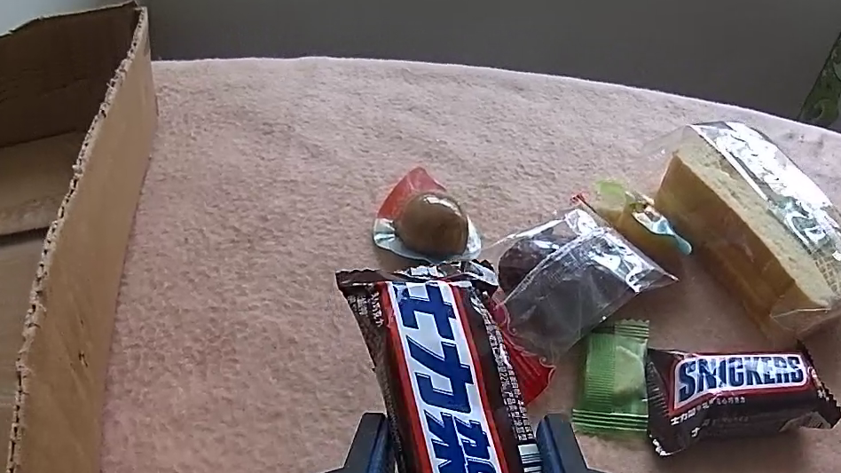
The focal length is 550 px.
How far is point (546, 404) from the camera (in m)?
0.171
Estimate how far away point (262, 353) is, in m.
0.165
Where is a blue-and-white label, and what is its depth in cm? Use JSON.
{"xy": [458, 437], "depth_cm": 10.4}
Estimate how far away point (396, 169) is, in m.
0.235
